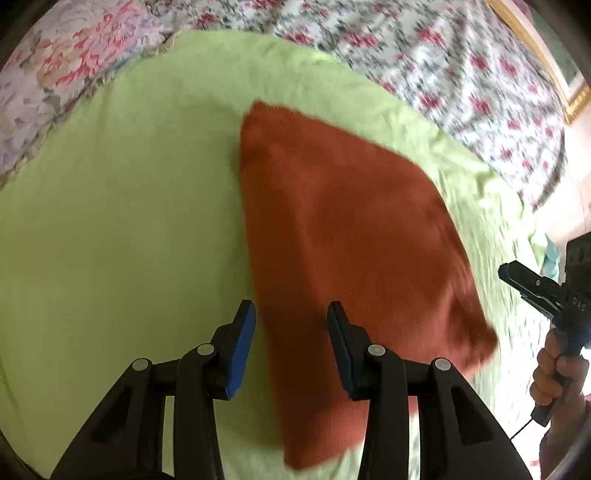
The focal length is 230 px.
[INFO] the rust-orange knitted garment at (351, 229) range from camera: 16.7 cm
[INFO] camera range to the point at (232, 135): 20.9 cm
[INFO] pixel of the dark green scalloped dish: No dark green scalloped dish in view
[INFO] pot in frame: False
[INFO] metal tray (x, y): Can't see any metal tray
